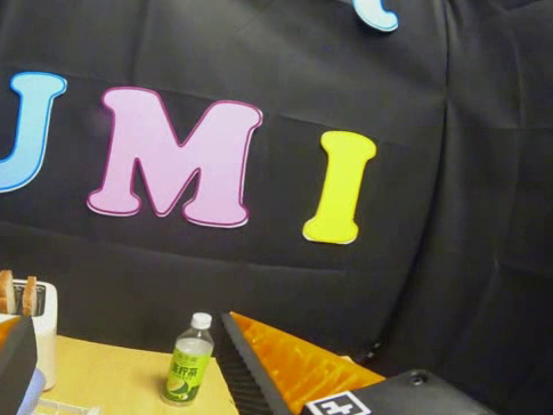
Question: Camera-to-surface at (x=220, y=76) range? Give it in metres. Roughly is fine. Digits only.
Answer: 0.79

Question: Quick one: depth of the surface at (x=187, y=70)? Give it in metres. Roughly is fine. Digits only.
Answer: 0.76

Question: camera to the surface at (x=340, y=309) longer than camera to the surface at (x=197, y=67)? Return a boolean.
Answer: True

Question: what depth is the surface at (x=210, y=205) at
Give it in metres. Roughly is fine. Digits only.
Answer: 0.81

